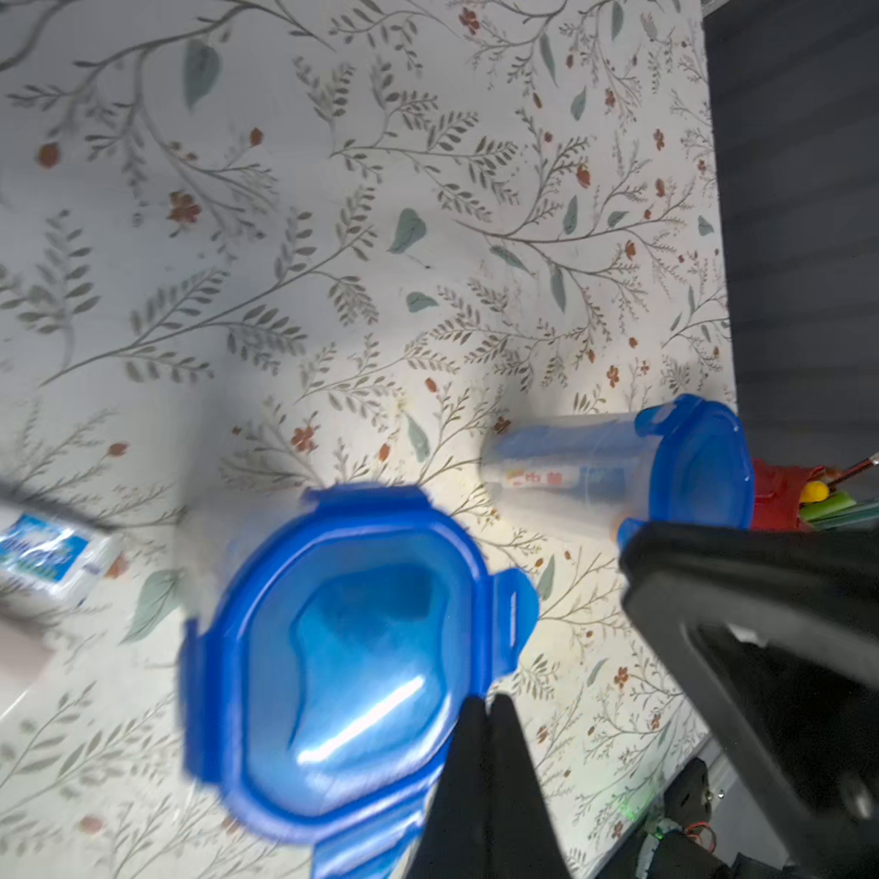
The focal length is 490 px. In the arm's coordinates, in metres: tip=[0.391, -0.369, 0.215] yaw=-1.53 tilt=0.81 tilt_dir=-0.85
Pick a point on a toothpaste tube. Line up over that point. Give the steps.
Toothpaste tube: at (56, 554)
Going straight down, the gripper lands at: (373, 644)
Offset right in the image ~ -0.069 m
Offset up in the image ~ 0.009 m
Image right, in the arm's axes = (cos(yaw), sin(yaw)) = (cos(-1.53), sin(-1.53)) = (0.041, -0.999)
Image up, in the arm's axes = (-sin(yaw), cos(yaw)) = (0.999, 0.041)
Move = offset right * image right + offset up * image up = -0.069 * (0.041, -0.999) + 0.009 * (0.999, 0.041) = (0.006, 0.069) m
New position = tip + move = (0.391, -0.369) + (0.006, 0.069) = (0.397, -0.300) m
Length of the move = sqrt(0.006**2 + 0.069**2) = 0.069 m
Lined up already (within 0.02 m)? 0.069 >= 0.02, so no
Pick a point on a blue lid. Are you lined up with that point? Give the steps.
Blue lid: at (368, 624)
Going straight down, the gripper lands at: (373, 644)
Offset right in the image ~ -0.002 m
Offset up in the image ~ 0.005 m
Image right, in the arm's axes = (cos(yaw), sin(yaw)) = (cos(-1.53), sin(-1.53)) = (0.041, -0.999)
Image up, in the arm's axes = (-sin(yaw), cos(yaw)) = (0.999, 0.041)
Move = offset right * image right + offset up * image up = -0.002 * (0.041, -0.999) + 0.005 * (0.999, 0.041) = (0.005, 0.002) m
New position = tip + move = (0.391, -0.369) + (0.005, 0.002) = (0.396, -0.367) m
Length of the move = sqrt(0.005**2 + 0.002**2) = 0.005 m
Lined up (within 0.02 m)? 0.005 < 0.02, so yes
